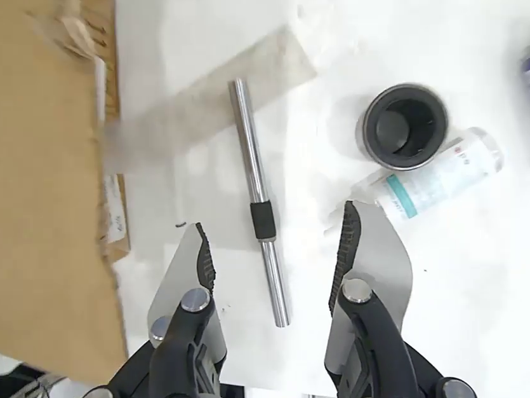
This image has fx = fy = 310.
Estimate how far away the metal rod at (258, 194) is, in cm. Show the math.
Real span ~ 23.5 cm
Endpoints: (238, 79), (282, 327)
Span in the image = sqrt((282 - 238)**2 + (327 - 79)**2) = 252 px
Distance = focal length * real span / span in the image = 310 * 23.5 / 252 = 28.9 cm
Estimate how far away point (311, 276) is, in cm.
30.2
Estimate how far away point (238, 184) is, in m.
0.290
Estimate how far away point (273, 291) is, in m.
0.301
